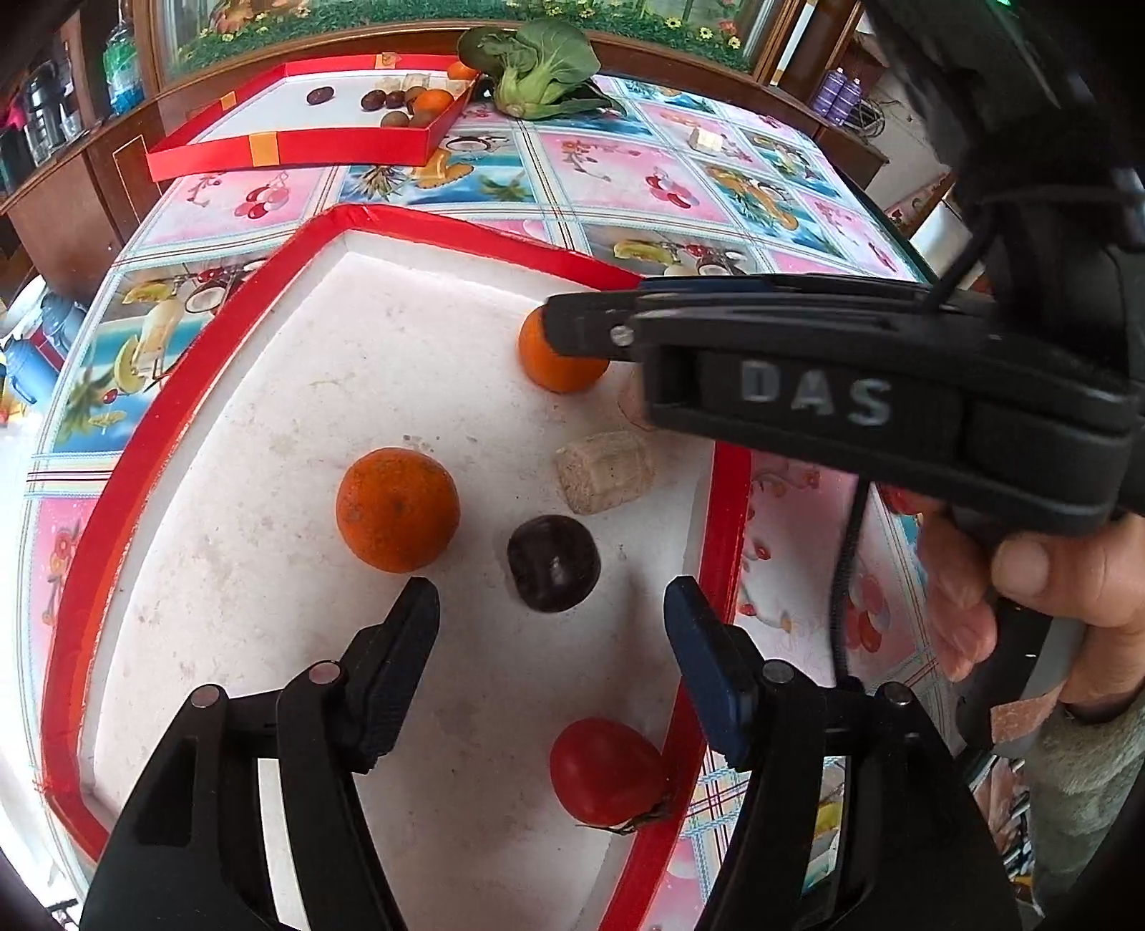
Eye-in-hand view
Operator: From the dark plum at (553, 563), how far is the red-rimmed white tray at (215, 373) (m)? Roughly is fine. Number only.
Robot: 0.15
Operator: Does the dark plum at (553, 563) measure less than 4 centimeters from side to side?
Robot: Yes
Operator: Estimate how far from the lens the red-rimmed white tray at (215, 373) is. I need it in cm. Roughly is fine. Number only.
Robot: 13
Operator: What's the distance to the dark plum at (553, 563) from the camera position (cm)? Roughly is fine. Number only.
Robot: 12
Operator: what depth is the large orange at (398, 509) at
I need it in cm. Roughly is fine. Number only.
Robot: 11
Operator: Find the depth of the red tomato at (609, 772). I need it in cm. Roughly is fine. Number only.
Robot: 10
